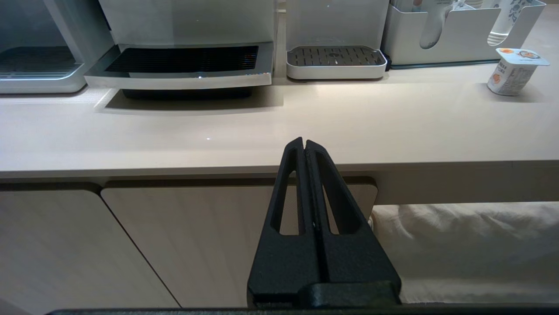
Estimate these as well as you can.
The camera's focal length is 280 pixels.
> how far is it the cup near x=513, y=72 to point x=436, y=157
Approximately 23.8 cm
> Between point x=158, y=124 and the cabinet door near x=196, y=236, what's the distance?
Approximately 19.7 cm
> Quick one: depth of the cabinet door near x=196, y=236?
Approximately 48.7 cm
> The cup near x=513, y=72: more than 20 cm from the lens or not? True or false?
True
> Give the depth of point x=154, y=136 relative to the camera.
Approximately 42.6 cm
